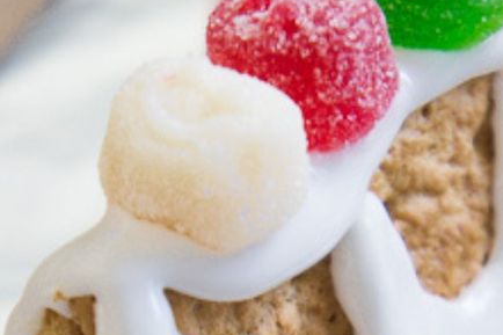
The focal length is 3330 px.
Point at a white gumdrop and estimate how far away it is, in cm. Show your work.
Position in the image: (205, 153)
Edges: (109, 115), (304, 193)
Size in the image = √((304 − 109)² + (193 − 115)²) = 210 px
Actual size ≈ 1.8 cm
Distance from the camera = focal length × actual size ÷ size in the image = 3330 × 1.8 ÷ 210 = 28.5 cm
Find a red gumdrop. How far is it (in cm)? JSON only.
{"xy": [311, 50], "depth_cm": 29.4}
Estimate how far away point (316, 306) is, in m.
0.306
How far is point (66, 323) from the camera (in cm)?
28.9
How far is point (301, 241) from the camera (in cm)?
29.5
